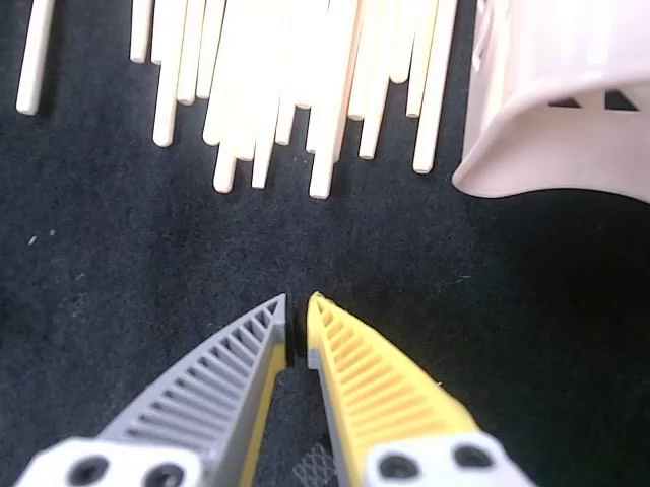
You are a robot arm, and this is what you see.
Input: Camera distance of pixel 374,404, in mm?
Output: Its depth is about 90 millimetres.
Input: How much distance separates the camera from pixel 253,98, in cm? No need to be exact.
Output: Maybe 14 centimetres.
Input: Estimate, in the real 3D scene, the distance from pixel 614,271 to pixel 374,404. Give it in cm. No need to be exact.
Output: 9 centimetres or so.
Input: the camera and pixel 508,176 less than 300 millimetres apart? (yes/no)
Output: yes
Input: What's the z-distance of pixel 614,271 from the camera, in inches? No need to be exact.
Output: Somewhere near 5 inches.
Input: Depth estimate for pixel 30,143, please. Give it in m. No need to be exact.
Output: Somewhere near 0.15 metres.
